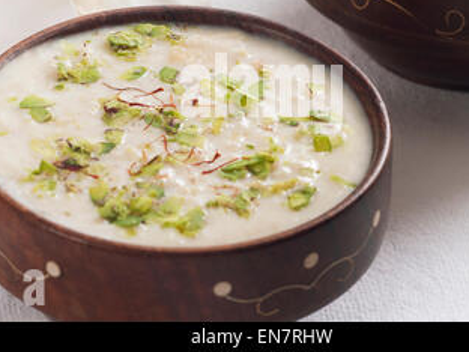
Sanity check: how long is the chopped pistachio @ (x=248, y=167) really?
1.5cm
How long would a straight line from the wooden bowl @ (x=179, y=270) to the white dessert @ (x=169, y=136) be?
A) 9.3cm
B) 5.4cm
B)
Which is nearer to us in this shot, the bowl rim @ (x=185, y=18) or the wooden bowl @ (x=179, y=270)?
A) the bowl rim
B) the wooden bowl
B)
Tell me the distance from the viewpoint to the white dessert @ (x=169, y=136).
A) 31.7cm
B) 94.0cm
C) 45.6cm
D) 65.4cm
C)
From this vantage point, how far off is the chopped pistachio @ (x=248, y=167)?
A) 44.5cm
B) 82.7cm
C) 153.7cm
A)
